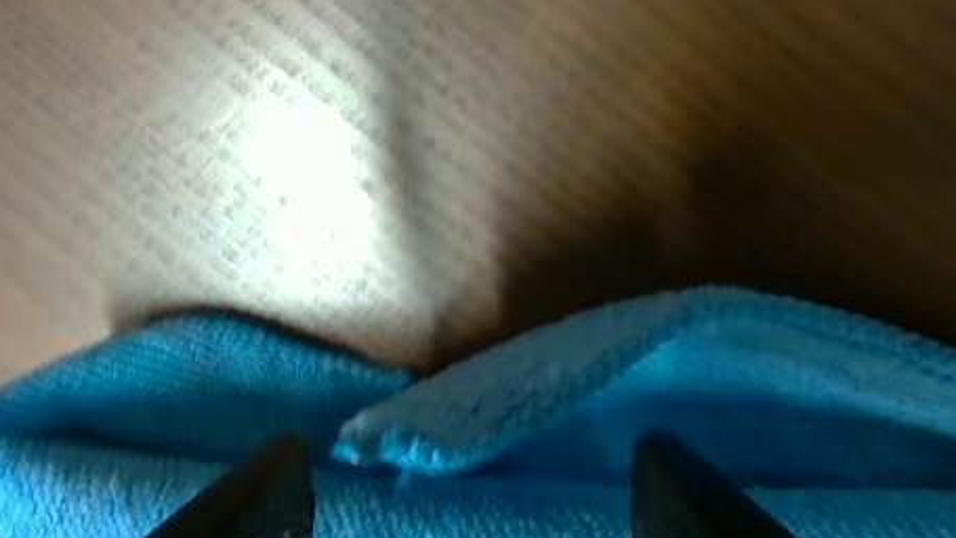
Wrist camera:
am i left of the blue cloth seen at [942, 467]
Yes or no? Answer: Yes.
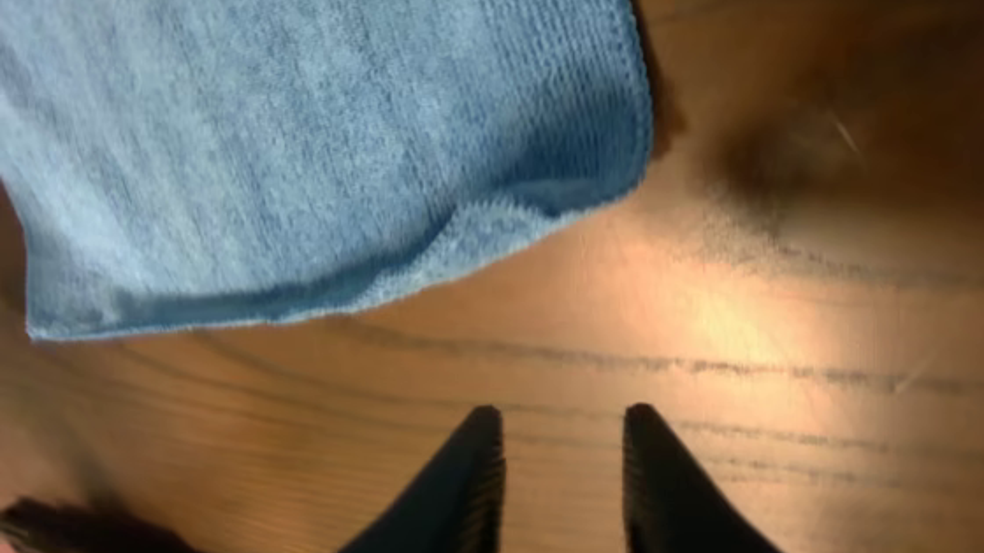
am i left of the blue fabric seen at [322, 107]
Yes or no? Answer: No.
